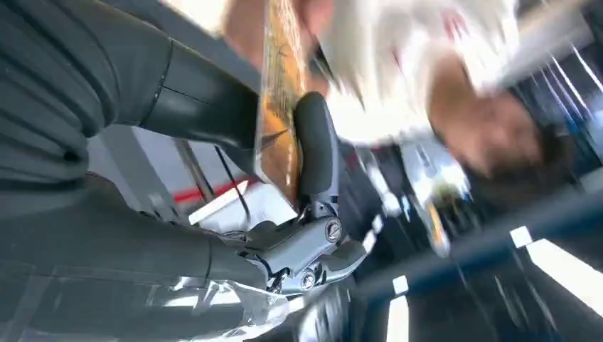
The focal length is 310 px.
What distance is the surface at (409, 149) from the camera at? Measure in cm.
170.1 centimetres
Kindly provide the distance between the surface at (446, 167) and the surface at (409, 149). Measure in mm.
218 millimetres
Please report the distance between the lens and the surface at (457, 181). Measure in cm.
165.2 centimetres
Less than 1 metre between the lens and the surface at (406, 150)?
no
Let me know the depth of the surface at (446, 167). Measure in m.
1.651 metres
